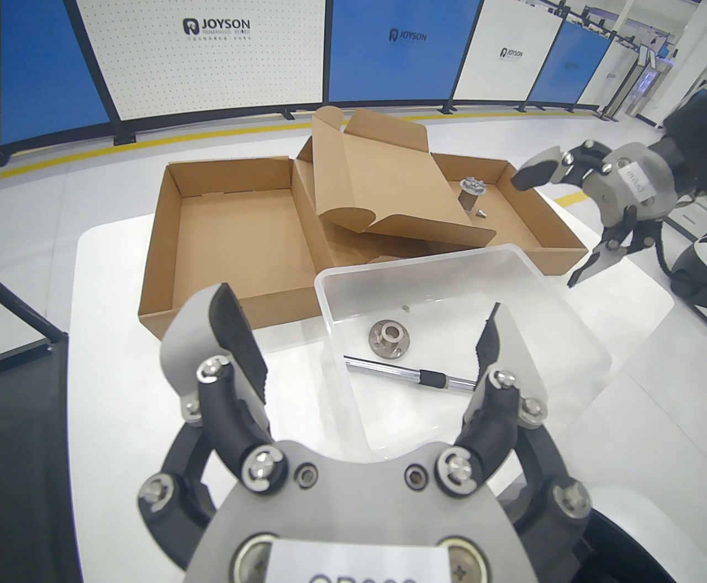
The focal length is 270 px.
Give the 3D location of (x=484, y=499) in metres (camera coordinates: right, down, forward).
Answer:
(0.030, 0.047, 0.057)

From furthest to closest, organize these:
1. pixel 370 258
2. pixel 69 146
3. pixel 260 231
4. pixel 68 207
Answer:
pixel 69 146, pixel 68 207, pixel 260 231, pixel 370 258

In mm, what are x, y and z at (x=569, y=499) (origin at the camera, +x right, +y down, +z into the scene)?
(56, 53, 61)

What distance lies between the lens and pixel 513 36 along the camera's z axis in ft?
7.081

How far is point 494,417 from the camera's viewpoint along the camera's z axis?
0.073 m

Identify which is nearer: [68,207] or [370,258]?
[370,258]

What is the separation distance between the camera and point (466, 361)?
370 mm

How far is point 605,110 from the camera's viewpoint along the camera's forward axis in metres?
3.821

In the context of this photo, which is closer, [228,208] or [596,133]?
[228,208]

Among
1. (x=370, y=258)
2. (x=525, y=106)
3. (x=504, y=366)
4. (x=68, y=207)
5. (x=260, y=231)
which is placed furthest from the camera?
(x=525, y=106)

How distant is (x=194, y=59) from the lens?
56.66 inches

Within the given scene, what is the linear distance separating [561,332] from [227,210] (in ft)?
1.860

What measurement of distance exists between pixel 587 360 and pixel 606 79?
526.1cm

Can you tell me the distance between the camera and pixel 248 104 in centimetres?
177.3

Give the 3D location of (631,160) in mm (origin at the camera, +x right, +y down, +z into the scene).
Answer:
(257, -121, 218)

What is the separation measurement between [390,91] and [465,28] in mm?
734

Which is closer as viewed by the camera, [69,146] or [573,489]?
[573,489]

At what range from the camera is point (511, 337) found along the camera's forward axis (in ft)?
0.323

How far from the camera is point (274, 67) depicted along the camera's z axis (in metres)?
1.651

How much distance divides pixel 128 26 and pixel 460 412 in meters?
2.161

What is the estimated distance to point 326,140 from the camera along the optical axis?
1.538ft

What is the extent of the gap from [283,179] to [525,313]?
19.37 inches

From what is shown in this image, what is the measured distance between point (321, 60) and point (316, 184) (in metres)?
1.992
